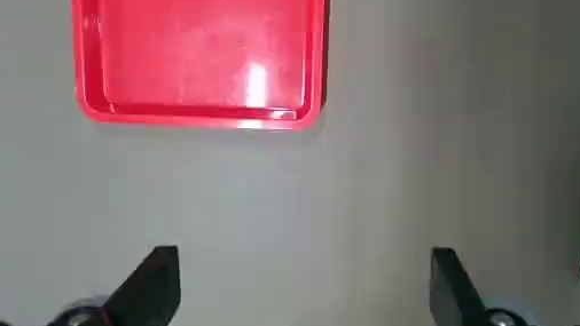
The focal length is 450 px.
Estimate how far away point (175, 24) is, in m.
0.608
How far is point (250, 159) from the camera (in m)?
0.636
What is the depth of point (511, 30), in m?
0.602
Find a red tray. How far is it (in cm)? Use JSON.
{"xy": [197, 16], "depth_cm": 60.6}
